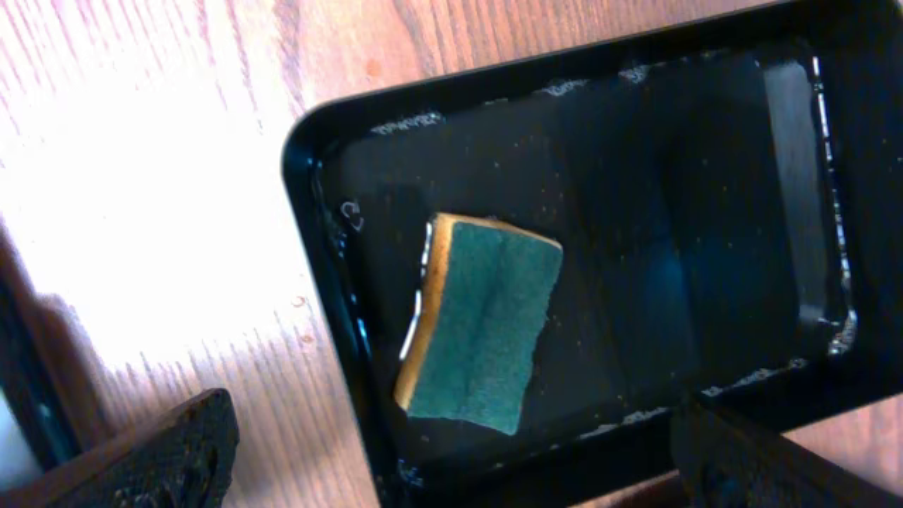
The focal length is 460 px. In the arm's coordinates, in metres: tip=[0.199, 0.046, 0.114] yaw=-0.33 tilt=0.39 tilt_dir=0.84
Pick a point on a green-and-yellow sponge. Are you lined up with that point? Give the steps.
Green-and-yellow sponge: pixel (480, 332)
Going straight down, the gripper lands at: (410, 299)
Error right in the image ≈ 0.029 m
Error up in the image ≈ -0.010 m
Image right, in the arm's axes = (cos(yaw), sin(yaw)) = (cos(-0.33), sin(-0.33)) = (0.946, -0.324)
Image up, in the arm's axes = (-sin(yaw), cos(yaw)) = (0.324, 0.946)
Move = error right × image right + error up × image up = 0.029 × (0.946, -0.324) + (-0.010) × (0.324, 0.946) = (0.024, -0.019) m
New position = tip + move = (0.199, 0.046) + (0.024, -0.019) = (0.223, 0.027) m
Length of the move = √(0.024² + (-0.019)²) = 0.031 m
Lined up (within 0.02 m)? 0.031 ≥ 0.02, so no
